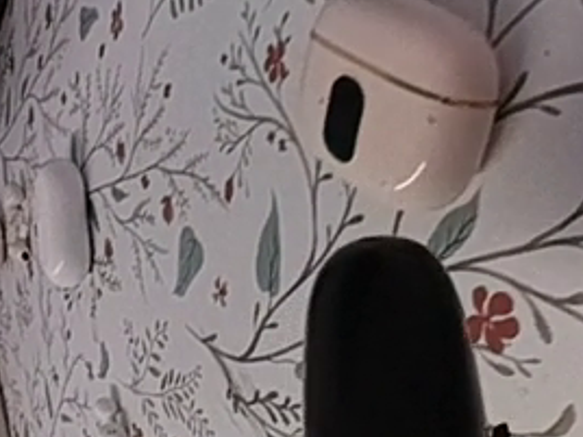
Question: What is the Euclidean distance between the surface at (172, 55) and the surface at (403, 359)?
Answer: The distance is about 22.1 cm.

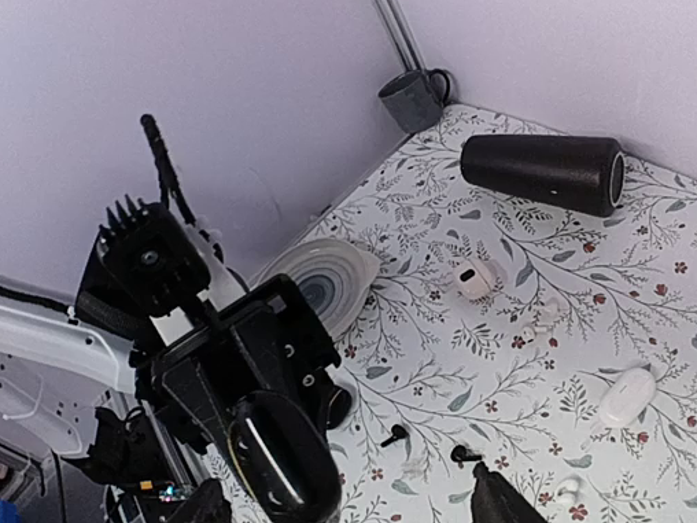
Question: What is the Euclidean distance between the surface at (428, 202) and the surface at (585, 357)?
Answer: The distance is about 33.3 cm.

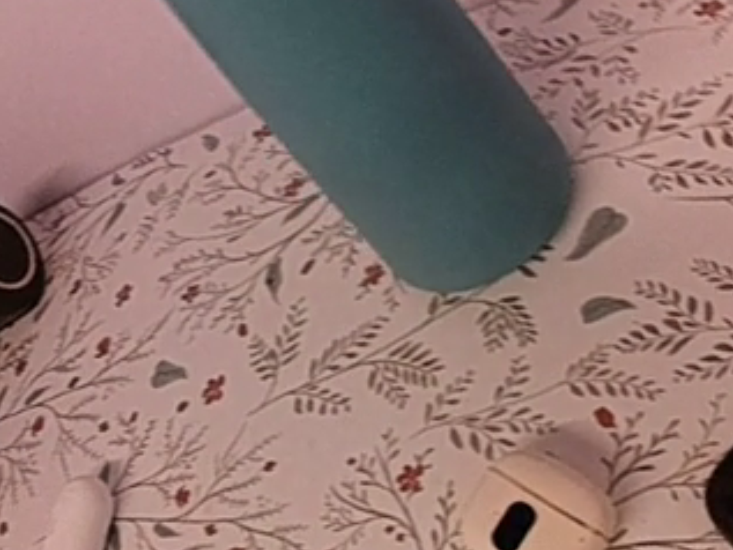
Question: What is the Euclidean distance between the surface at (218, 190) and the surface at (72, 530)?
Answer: The distance is about 23.9 cm.

